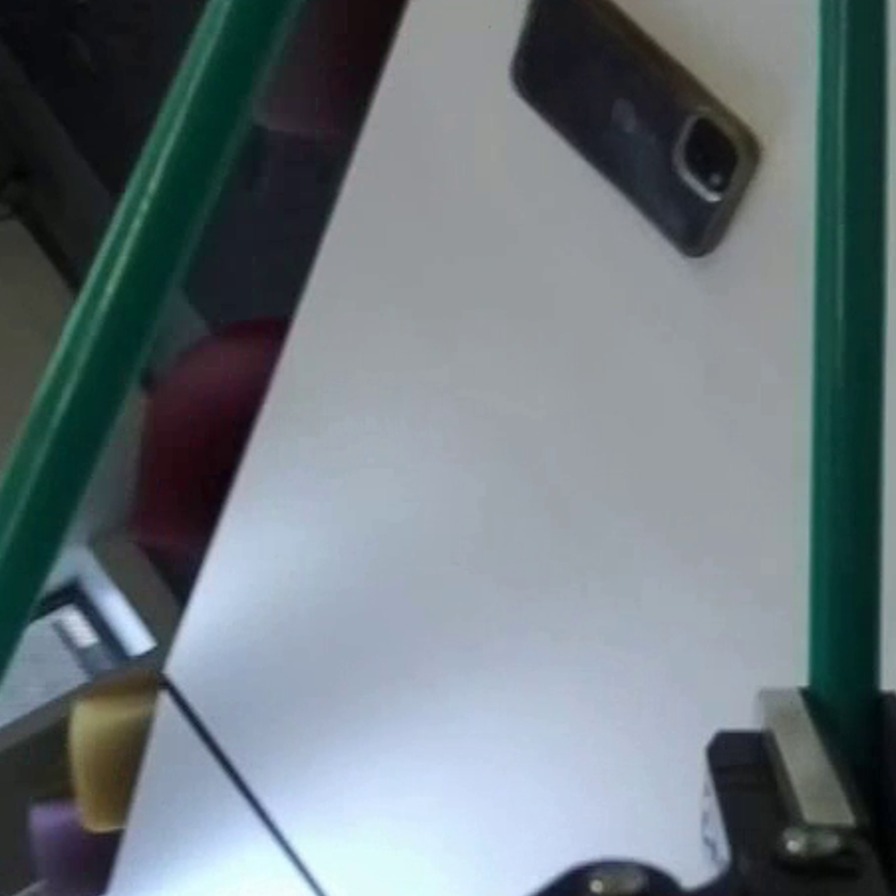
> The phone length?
Roughly 0.149 m.
